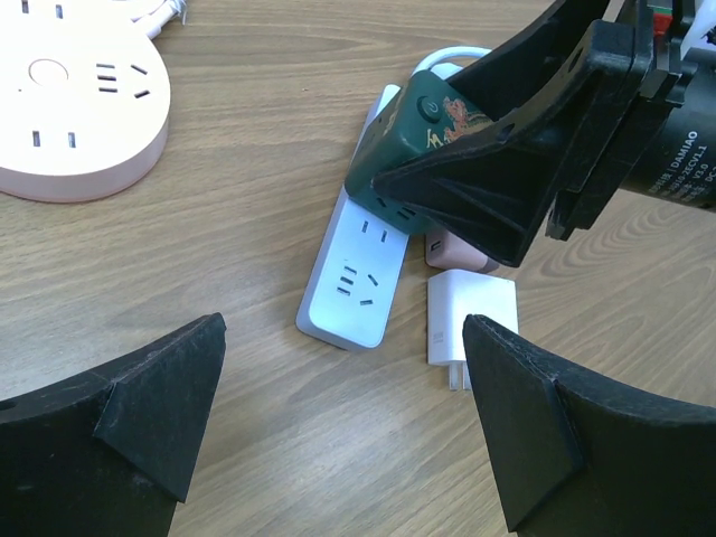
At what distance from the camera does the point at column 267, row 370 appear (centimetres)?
approx. 23.0 cm
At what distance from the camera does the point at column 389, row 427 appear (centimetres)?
approx. 25.2 cm
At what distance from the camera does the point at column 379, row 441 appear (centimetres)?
approx. 24.7 cm
